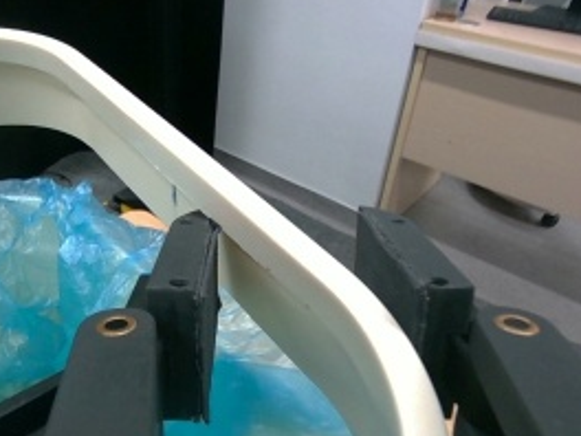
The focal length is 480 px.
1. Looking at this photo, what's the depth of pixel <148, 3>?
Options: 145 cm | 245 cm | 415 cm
145 cm
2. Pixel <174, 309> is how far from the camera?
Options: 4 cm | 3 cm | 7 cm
7 cm
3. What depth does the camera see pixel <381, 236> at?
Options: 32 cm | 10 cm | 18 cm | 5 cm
10 cm
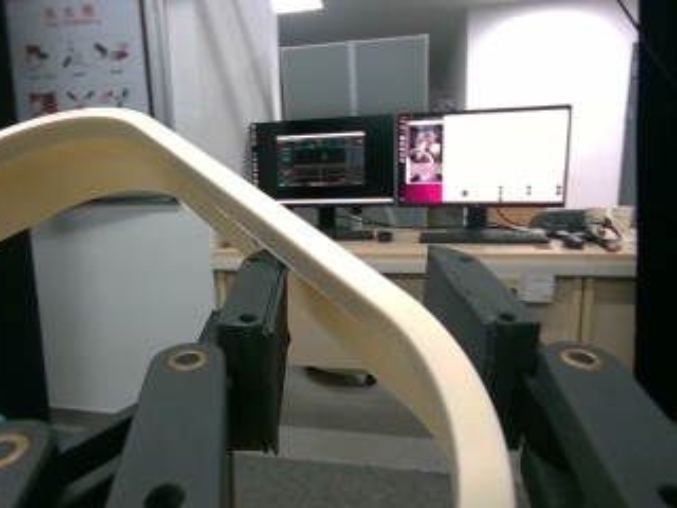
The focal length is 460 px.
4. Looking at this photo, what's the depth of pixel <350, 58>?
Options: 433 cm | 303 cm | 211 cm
211 cm
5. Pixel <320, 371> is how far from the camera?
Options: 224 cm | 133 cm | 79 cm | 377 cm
224 cm
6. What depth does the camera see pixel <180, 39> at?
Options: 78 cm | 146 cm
146 cm
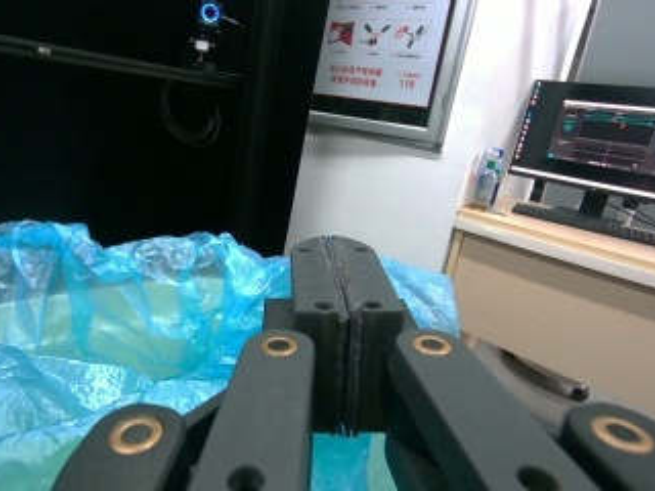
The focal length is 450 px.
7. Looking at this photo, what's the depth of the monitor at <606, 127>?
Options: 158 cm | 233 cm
158 cm
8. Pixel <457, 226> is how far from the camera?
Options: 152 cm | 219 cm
152 cm
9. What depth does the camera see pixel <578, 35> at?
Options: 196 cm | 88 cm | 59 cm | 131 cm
196 cm
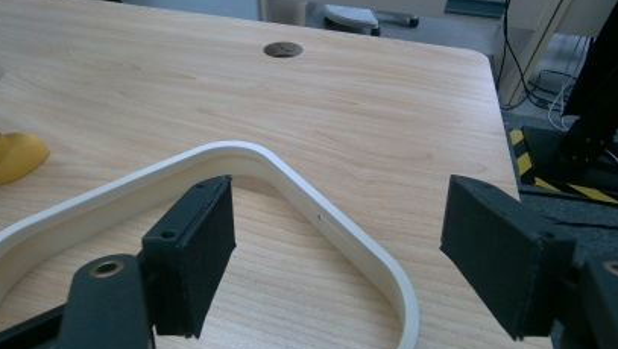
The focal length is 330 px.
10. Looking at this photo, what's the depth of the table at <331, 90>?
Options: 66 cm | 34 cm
34 cm
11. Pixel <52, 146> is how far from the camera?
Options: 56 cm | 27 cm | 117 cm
27 cm
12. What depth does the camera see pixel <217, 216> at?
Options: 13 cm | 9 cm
9 cm
